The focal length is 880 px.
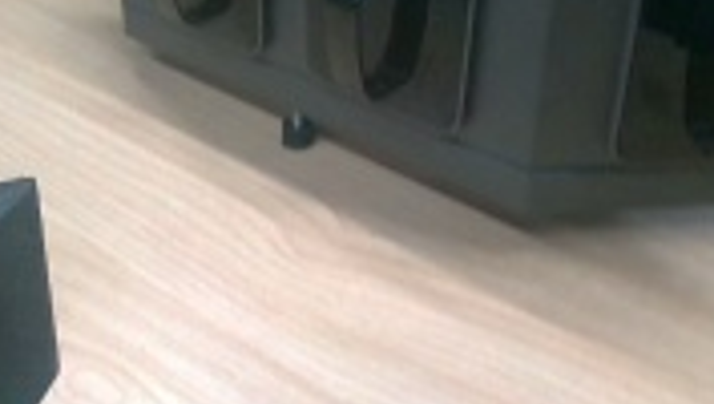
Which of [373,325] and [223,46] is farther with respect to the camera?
[223,46]

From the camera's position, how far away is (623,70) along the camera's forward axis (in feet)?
1.027

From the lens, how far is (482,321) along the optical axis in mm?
335

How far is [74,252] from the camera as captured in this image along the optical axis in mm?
367

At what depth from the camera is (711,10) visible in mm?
300

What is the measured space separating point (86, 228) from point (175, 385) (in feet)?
0.335

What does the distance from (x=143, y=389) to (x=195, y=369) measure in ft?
0.062

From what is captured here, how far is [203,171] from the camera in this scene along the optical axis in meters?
0.414

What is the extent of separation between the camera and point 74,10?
0.562 m

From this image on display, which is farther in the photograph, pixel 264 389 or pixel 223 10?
pixel 223 10

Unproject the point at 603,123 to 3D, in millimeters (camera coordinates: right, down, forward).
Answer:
(93, -30, 326)

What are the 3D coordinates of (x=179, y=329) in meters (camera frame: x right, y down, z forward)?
(-0.065, 0.047, 0.331)

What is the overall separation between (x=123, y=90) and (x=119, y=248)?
138mm

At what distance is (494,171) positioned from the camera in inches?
13.73

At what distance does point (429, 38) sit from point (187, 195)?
0.446 feet

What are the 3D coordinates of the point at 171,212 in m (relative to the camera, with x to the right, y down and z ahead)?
(-0.081, 0.004, 0.389)

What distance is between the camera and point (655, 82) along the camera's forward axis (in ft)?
1.040

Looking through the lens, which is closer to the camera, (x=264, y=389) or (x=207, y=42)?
(x=264, y=389)

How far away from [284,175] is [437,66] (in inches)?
4.10

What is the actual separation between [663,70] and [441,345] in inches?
5.07

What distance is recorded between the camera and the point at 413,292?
34.7 cm
